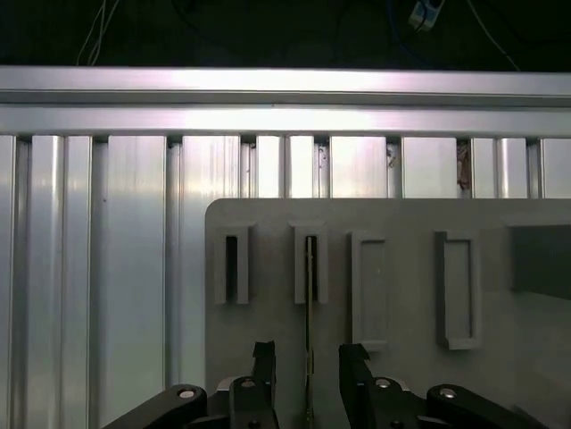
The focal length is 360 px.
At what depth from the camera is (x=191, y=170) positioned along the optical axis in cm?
19.0

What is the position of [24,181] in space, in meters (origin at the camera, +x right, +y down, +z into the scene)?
(-0.140, -0.020, 0.188)

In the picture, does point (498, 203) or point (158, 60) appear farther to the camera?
point (158, 60)

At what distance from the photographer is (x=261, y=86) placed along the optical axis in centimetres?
19.2

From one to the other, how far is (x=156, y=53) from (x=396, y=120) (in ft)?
3.415

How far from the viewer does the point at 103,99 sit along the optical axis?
0.191 metres

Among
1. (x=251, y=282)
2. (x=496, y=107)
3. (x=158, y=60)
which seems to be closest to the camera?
(x=251, y=282)

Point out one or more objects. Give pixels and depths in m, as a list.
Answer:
- grey plastic fixture [401, 223]: 0.184 m

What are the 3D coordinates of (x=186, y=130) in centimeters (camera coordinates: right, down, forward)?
(-5.3, -4.8, 19.1)

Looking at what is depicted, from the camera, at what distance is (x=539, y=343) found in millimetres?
185

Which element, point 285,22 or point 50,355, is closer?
point 50,355

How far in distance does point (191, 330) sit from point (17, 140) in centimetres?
13.8

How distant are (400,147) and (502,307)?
10.1cm

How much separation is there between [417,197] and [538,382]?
11.5 cm

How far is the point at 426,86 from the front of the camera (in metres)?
0.196

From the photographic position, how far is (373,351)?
181mm

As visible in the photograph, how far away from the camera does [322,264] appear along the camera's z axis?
6.38 inches

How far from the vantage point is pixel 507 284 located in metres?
0.185
